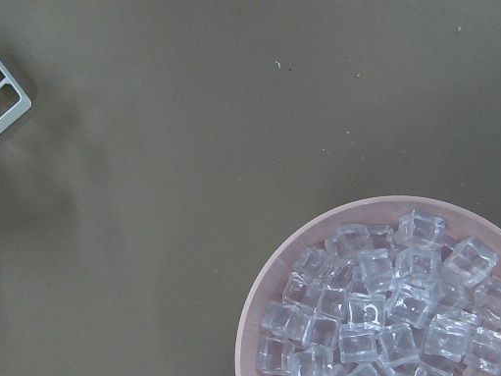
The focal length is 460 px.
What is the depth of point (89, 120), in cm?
40.3
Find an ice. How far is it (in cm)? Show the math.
Position in the image: (471, 260)
Endpoints: (454, 247), (488, 275)
Apparent span = √((488 − 454)² + (275 − 247)²) = 44 px
Real span ≈ 2.8 cm
Distance from the camera = focal length × real span ÷ apparent span = 460 × 2.8 ÷ 44 = 29.3 cm
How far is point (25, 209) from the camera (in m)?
0.40
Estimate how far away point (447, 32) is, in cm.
38.1
